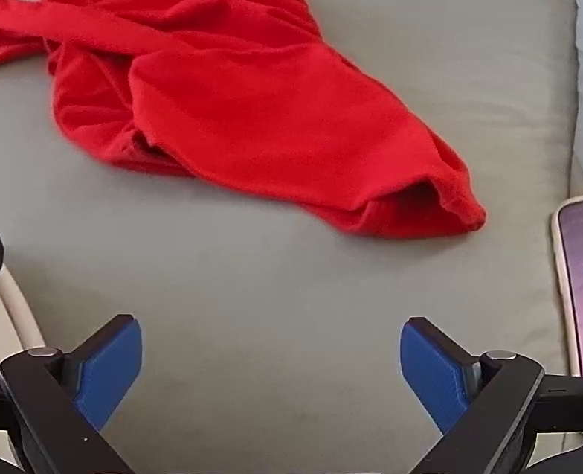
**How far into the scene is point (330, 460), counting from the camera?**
Roughly 261 mm

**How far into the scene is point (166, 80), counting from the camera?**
Roughly 392 mm

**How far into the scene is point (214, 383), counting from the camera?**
Roughly 283 mm

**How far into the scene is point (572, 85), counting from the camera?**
Roughly 446 mm

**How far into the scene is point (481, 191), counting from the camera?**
Roughly 363 mm

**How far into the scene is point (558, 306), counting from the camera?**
Roughly 314 mm

